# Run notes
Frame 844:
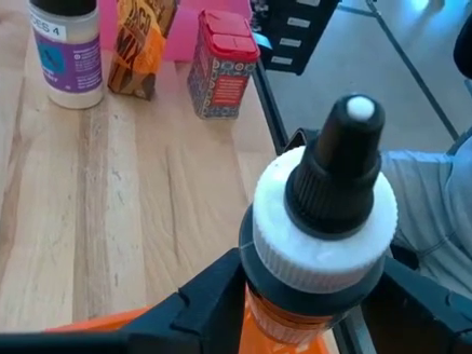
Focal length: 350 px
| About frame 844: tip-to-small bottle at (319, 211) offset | 0.000 metres to the right; 0.030 metres up; 0.034 metres back |
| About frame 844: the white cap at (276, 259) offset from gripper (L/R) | 0.008 metres to the left |
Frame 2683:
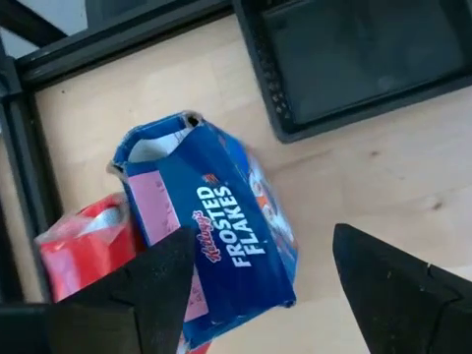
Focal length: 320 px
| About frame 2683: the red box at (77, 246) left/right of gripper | left |
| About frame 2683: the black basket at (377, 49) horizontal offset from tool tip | 0.082 metres to the right |
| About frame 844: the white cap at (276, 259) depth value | 0.074 metres |
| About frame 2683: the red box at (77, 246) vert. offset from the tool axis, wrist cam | 0.005 metres down |
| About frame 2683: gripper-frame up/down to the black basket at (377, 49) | 0.065 metres up |
